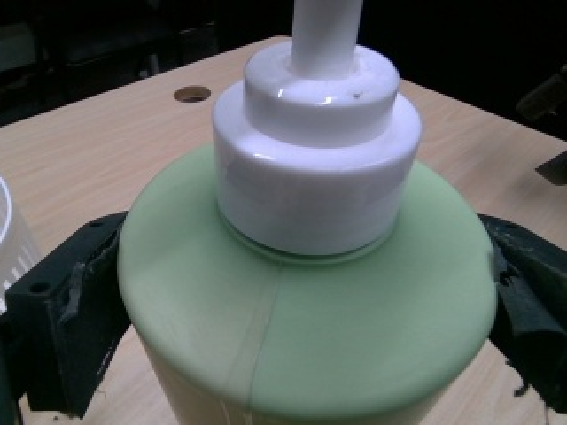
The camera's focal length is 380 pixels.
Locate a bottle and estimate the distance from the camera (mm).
(305,301), 65 mm

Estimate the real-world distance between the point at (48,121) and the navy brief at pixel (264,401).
no navy brief visible

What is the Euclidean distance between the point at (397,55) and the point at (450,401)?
around 1265 mm

